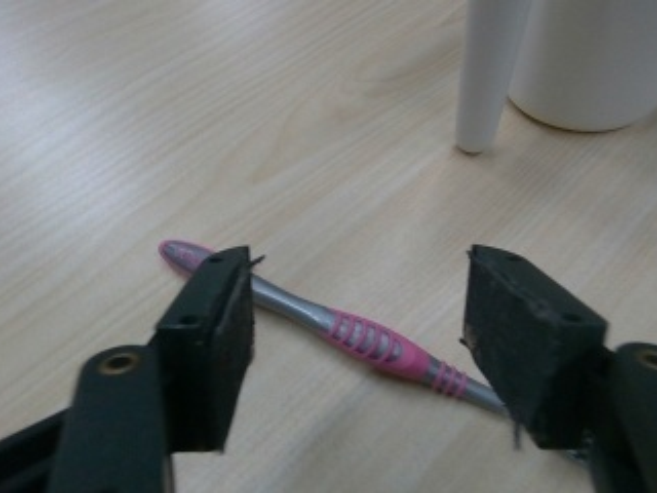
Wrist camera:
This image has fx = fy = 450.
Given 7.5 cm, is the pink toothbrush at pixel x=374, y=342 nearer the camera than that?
Nope
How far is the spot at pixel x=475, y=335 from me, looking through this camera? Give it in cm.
About 10.1 cm
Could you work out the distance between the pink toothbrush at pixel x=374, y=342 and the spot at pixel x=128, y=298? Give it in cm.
About 10.0 cm
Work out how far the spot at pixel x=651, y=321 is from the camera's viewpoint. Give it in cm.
About 15.0 cm
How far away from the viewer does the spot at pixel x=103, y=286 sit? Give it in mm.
About 182 mm
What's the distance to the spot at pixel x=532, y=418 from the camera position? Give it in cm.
About 7.6 cm
